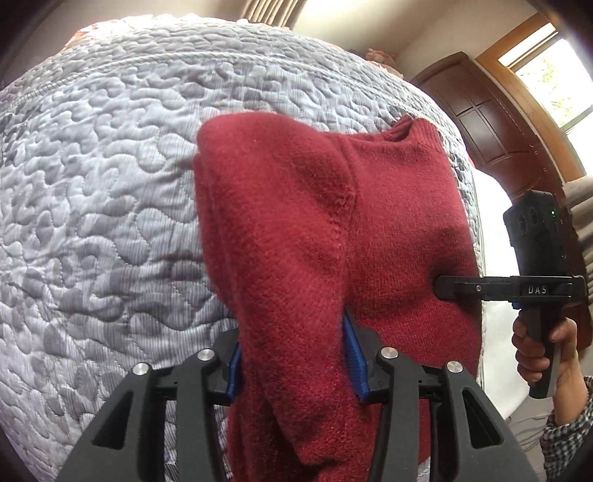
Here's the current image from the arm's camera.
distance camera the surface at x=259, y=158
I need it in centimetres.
10.0 centimetres
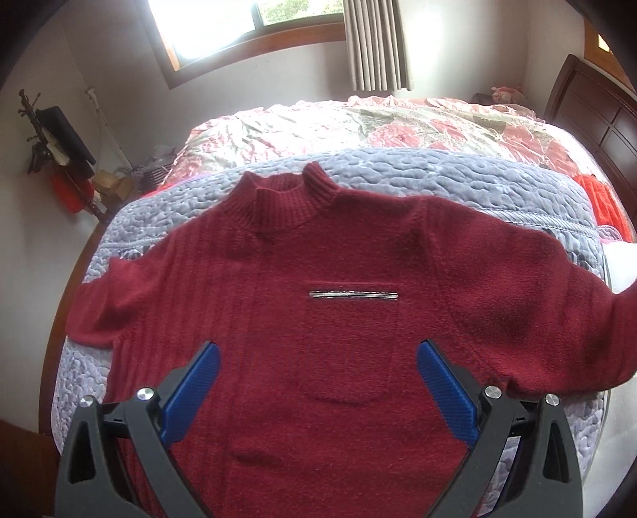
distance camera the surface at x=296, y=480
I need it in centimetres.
15.2 centimetres
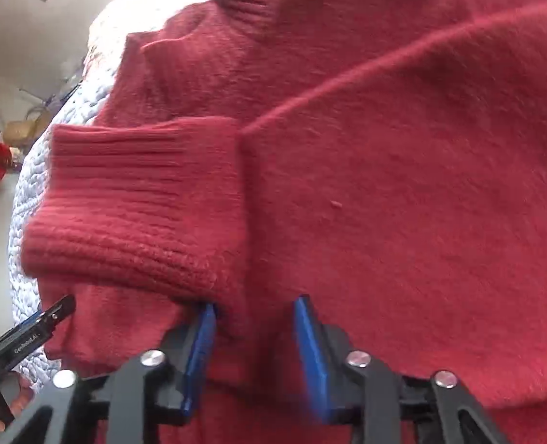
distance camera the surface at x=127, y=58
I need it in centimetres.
19.1 centimetres
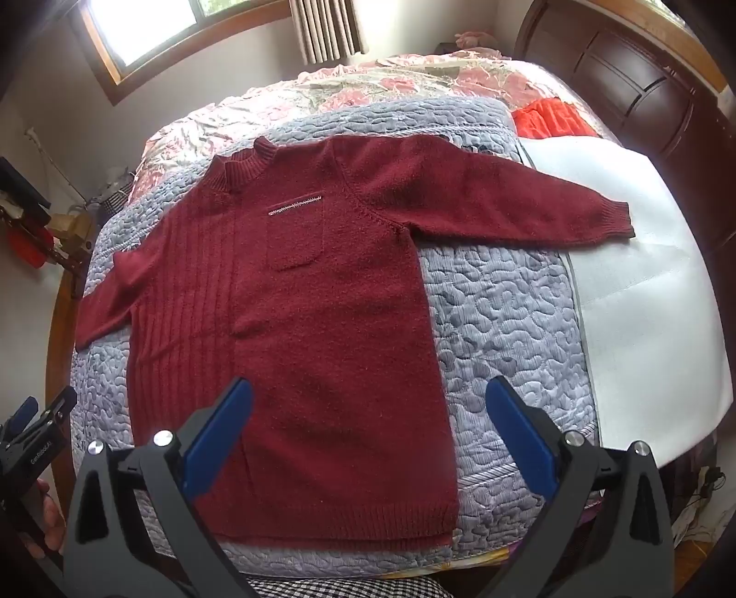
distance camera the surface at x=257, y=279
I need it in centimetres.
35.4 centimetres
